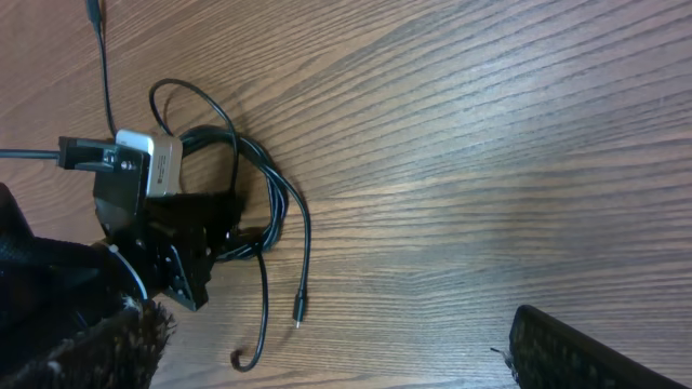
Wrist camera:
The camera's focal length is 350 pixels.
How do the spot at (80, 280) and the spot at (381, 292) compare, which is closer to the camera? The spot at (80, 280).
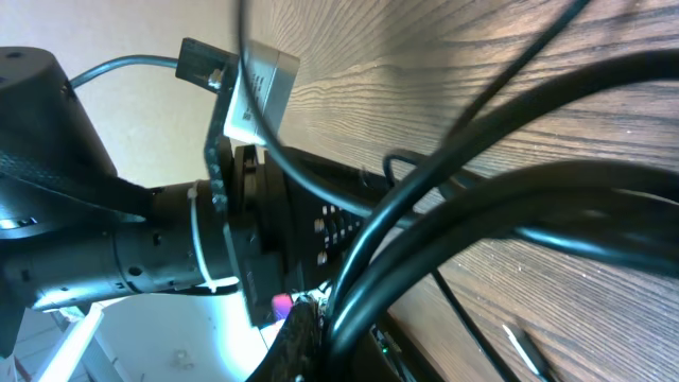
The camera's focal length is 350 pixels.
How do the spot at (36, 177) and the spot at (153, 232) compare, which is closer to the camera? The spot at (36, 177).
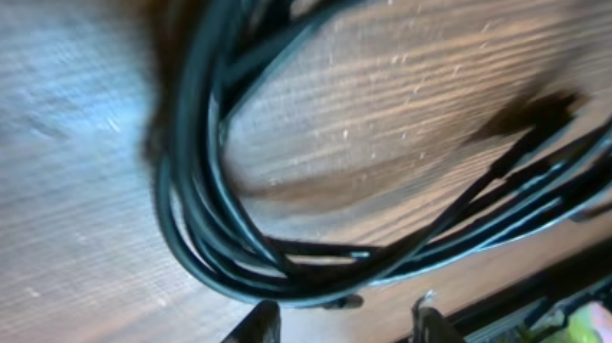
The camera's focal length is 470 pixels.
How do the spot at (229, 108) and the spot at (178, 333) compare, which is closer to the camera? The spot at (229, 108).
